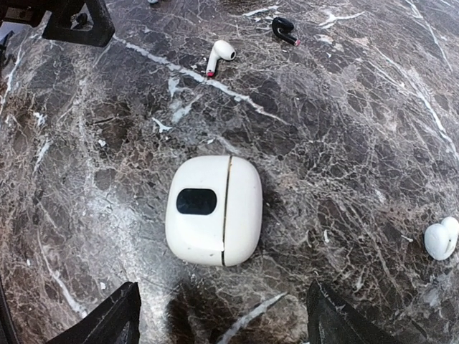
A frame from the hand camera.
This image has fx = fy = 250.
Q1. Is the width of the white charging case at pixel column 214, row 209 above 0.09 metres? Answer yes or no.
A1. no

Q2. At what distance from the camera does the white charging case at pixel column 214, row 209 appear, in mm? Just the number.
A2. 105

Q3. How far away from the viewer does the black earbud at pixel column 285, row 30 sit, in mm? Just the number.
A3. 175

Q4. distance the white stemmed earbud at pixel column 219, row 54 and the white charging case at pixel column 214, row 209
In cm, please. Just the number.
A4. 12.0

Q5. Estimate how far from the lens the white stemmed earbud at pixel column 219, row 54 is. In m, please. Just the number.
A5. 0.167

